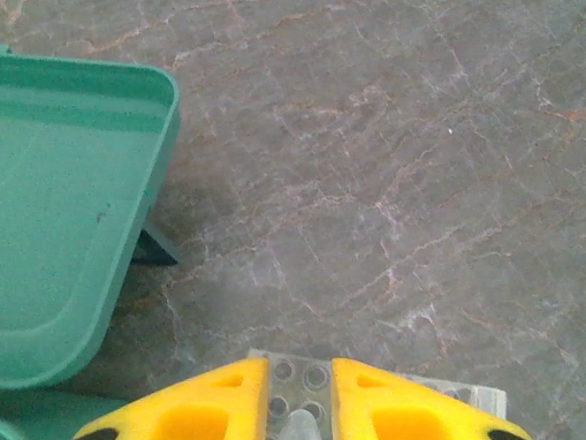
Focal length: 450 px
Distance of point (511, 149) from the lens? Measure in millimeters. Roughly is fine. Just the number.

301

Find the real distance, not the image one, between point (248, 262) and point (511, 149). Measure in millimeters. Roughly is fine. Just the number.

193

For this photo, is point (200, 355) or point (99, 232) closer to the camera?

point (99, 232)

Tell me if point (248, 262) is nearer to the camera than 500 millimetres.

Yes

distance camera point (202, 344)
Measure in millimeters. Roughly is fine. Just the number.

270

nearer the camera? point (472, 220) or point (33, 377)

point (33, 377)

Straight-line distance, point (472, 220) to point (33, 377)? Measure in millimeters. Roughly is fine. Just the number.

249

